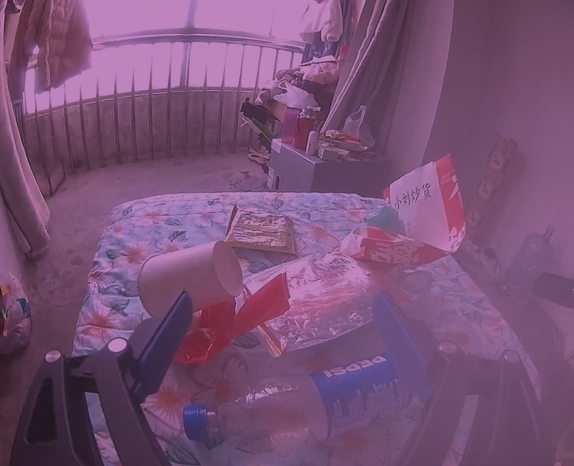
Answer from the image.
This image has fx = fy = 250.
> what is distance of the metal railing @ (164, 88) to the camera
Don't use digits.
One hundred sixty-two centimetres
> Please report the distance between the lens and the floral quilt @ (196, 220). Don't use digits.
Forty centimetres
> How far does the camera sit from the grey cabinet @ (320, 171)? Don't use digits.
One hundred four centimetres
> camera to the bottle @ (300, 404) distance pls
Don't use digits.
Fifteen centimetres
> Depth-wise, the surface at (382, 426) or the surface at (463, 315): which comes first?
The surface at (382, 426)
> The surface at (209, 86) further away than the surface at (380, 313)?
Yes
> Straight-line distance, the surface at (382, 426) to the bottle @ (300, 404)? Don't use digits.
Eleven centimetres
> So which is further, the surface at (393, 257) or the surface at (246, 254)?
The surface at (246, 254)
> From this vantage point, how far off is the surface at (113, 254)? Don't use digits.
Thirty centimetres
